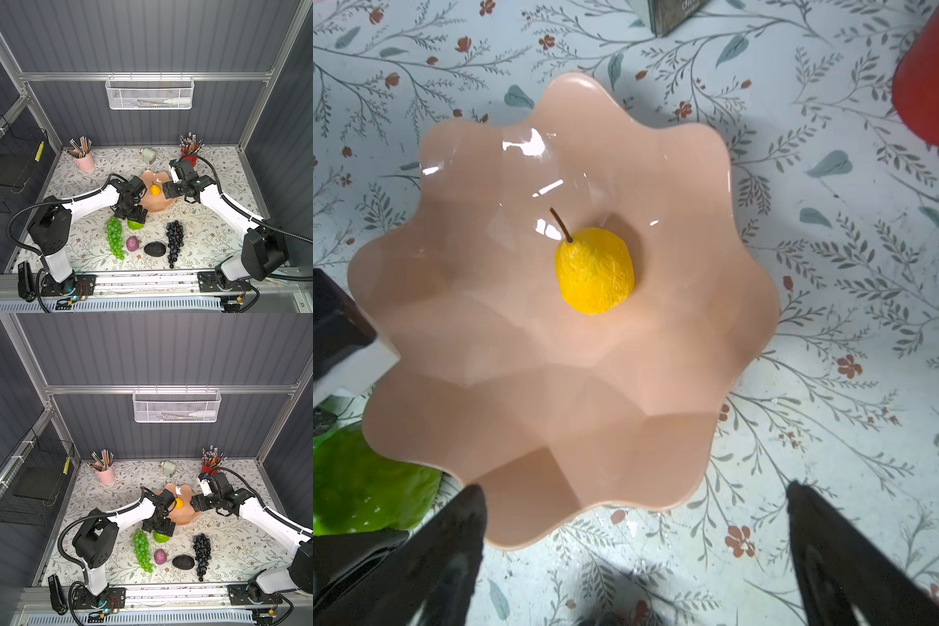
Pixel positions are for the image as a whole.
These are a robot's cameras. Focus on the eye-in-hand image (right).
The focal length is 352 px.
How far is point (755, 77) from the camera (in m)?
0.272
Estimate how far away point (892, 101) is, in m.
0.253
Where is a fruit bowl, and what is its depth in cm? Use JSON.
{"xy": [492, 346], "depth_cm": 25.2}
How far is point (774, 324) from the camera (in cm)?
17.4
